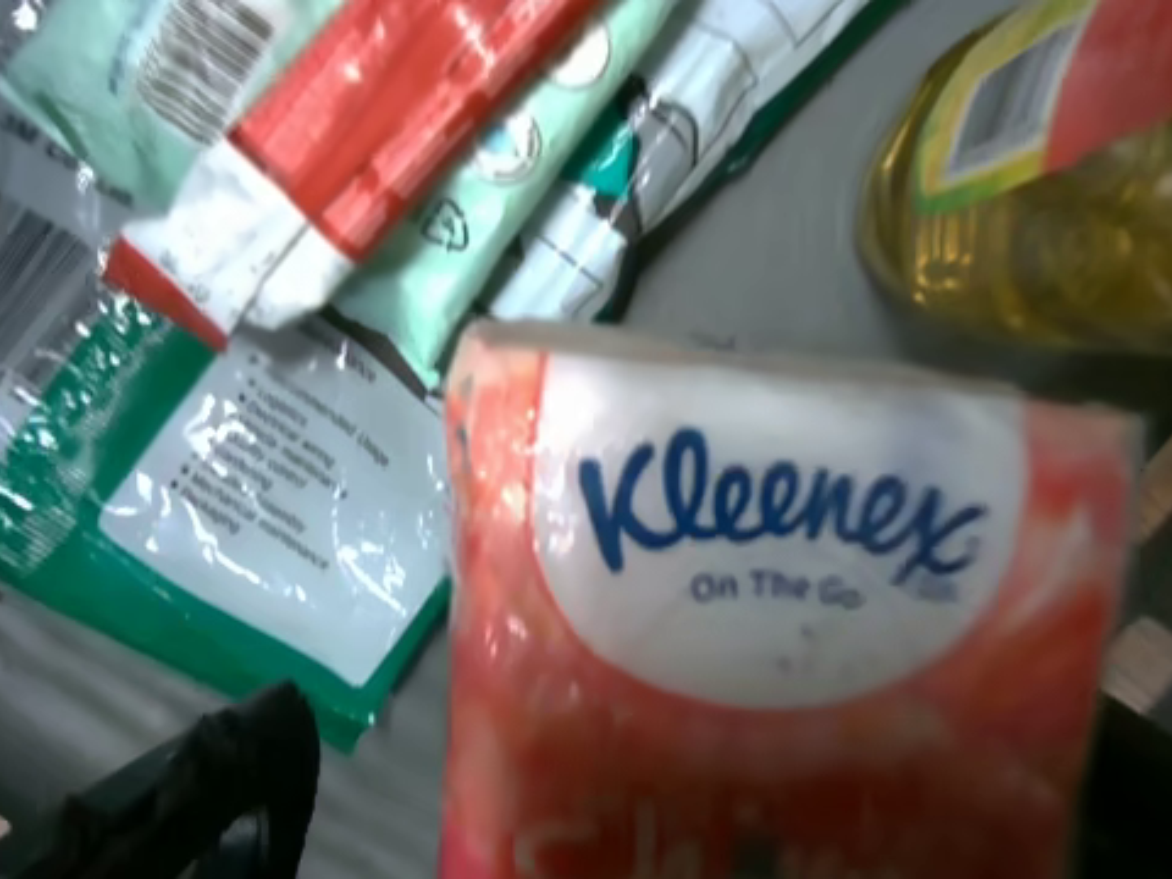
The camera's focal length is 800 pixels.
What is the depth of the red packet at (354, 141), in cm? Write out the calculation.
Real size ≈ 2.7 cm
Opposite edges: (285, 73), (413, 200)
Size in pixels = √((413 - 285)² + (200 - 73)²) = 180 px
Depth = focal length · real size / size in pixels = 800 · 2.7 / 180 = 12.0 cm
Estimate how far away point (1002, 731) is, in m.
0.063
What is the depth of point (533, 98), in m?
0.127
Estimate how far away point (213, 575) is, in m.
0.157
